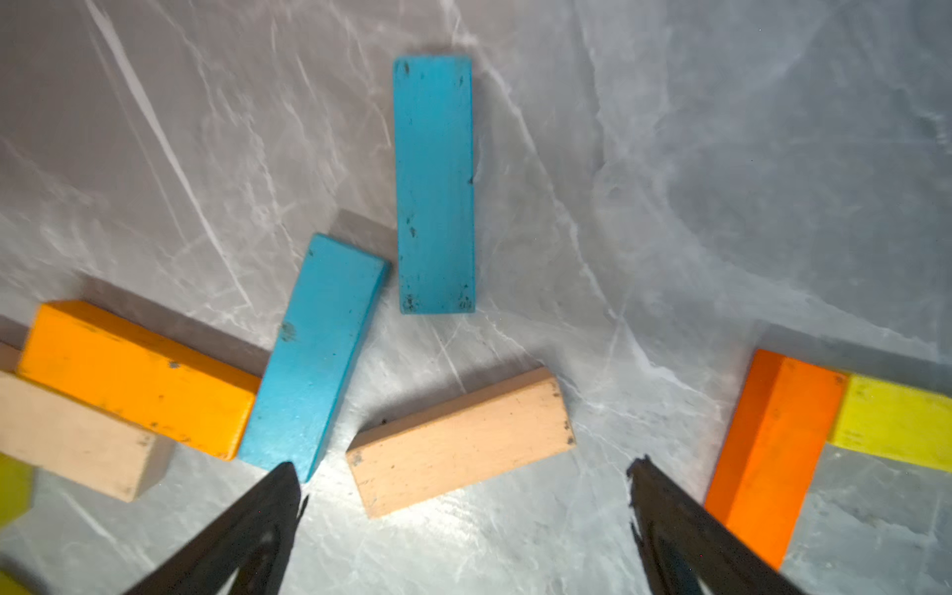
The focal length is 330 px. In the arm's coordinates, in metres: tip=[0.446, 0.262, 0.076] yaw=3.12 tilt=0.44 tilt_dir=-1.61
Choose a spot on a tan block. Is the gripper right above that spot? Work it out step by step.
Tan block: pixel (461, 442)
Where the gripper would land: (467, 421)
Gap right in the picture ≈ -0.003 m
Gap up in the picture ≈ -0.009 m
Picture right, in the arm's axes = (cos(yaw), sin(yaw)) = (cos(3.12), sin(3.12)) = (-1.000, 0.022)
Picture up, in the arm's axes = (-sin(yaw), cos(yaw)) = (-0.022, -1.000)
Move = gap right * picture right + gap up * picture up = -0.003 * (-1.000, 0.022) + (-0.009) * (-0.022, -1.000) = (0.003, 0.009) m
Target = tip + move = (0.446, 0.262) + (0.003, 0.009) = (0.449, 0.271) m
Length of the move = sqrt(0.003^2 + 0.009^2) = 0.009 m
Lined up (within 0.02 m)? 0.009 < 0.02, so yes
